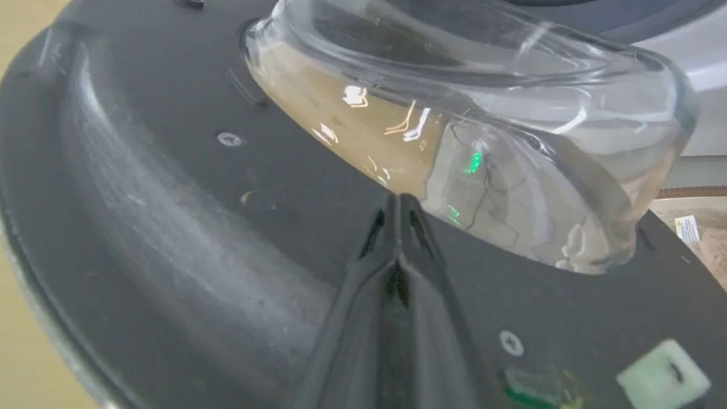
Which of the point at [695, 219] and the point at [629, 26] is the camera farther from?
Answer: The point at [695, 219].
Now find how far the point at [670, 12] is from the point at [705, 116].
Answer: 0.164 metres.
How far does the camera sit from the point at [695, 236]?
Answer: 0.361 metres.
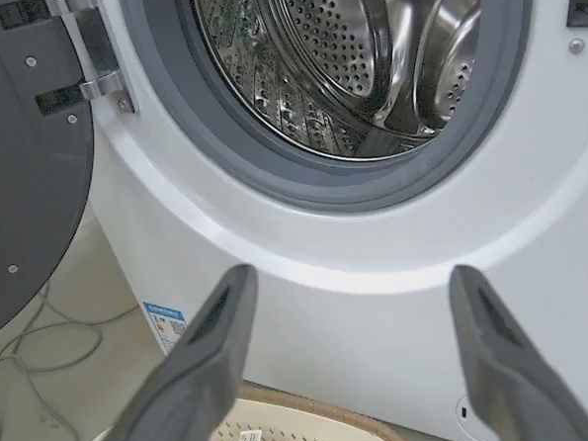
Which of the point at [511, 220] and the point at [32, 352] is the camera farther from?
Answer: The point at [32, 352].
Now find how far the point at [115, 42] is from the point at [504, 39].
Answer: 0.344 metres.
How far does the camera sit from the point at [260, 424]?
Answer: 0.500 metres.
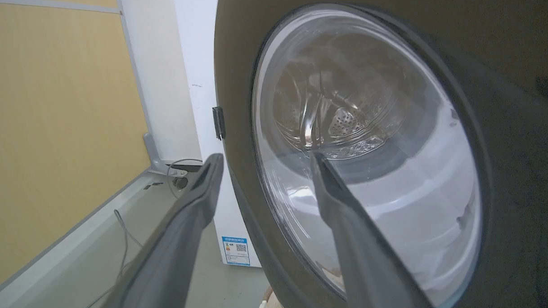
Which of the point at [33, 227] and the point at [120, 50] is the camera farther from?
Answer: The point at [120, 50].
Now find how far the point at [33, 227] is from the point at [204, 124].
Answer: 0.663 metres.
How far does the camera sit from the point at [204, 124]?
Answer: 0.437 metres.
